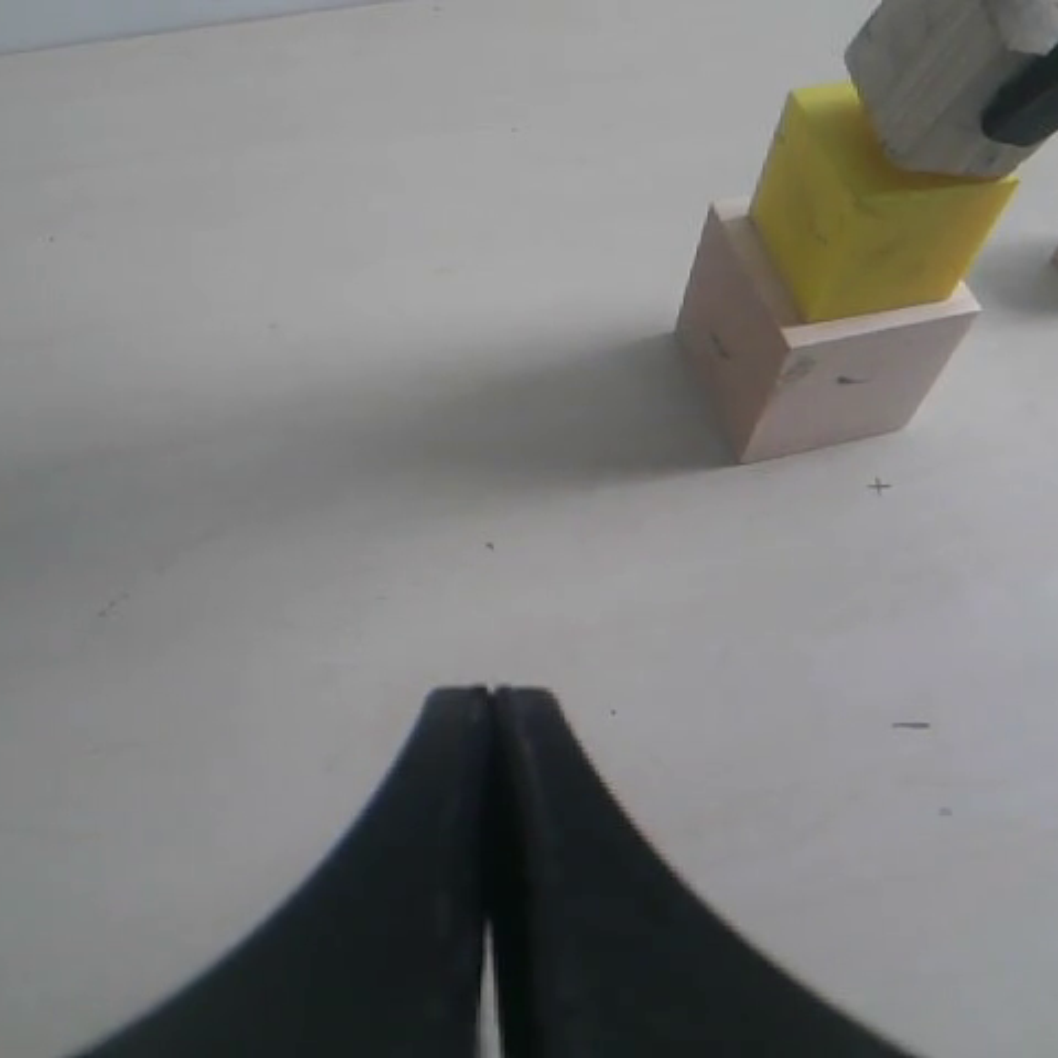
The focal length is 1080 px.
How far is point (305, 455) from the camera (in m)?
0.461
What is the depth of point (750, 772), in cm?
39.2
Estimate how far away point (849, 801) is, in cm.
38.7
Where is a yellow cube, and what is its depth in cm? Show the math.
Location: (869, 236)
Endpoints: (765, 165), (961, 279)
Span in the image = sqrt((961 - 765)**2 + (279 - 165)**2) = 227 px
Actual span ~ 8.3 cm
Depth = focal length * actual span / span in the image = 1080 * 8.3 / 227 = 39.5 cm
